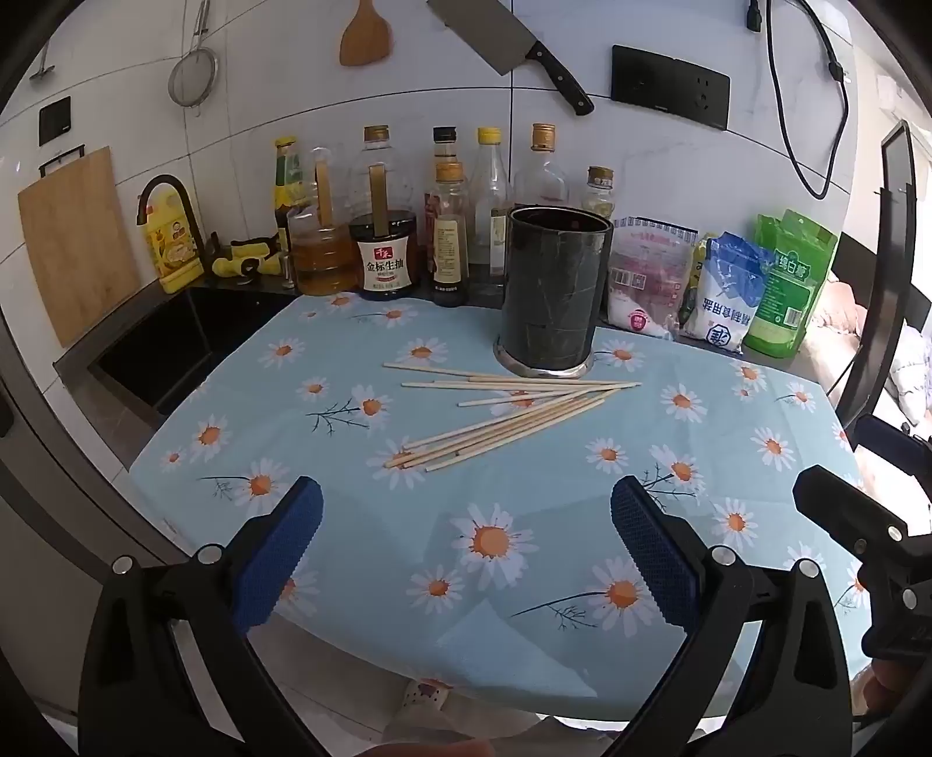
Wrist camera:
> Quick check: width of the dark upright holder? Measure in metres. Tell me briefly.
Around 0.096 meters, I'd say.
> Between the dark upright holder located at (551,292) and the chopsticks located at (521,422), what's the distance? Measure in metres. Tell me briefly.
0.125 meters
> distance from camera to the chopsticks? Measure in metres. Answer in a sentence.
The depth is 0.336 meters.
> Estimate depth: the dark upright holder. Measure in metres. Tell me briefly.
Looks like 0.320 meters.
